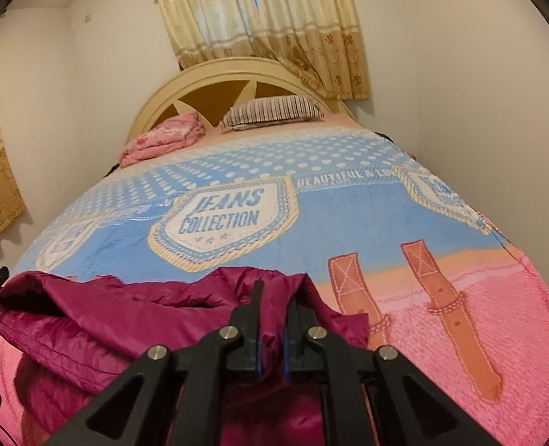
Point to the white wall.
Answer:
[484, 104]

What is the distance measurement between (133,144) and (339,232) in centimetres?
141.0

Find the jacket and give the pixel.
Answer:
(107,329)

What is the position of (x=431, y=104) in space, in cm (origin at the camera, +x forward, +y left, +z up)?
(122.6, -114.0, 86.9)

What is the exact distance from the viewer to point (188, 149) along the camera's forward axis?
1141 millimetres

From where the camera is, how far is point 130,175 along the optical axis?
959 mm

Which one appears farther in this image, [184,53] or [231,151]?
[184,53]

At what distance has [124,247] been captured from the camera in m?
0.427

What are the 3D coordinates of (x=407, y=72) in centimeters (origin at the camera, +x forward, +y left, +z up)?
(128.5, -103.9, 117.6)

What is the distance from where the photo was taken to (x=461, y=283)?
8.88 inches

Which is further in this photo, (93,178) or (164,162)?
(93,178)

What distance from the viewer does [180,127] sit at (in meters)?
1.296

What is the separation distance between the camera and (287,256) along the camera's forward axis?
1.124 feet

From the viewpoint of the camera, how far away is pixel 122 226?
507 millimetres

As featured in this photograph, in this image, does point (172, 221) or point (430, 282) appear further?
point (172, 221)

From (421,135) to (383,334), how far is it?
1.862 m

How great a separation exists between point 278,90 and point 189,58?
2.347 feet

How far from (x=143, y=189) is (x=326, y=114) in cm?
124.4

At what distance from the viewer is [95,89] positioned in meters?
1.346
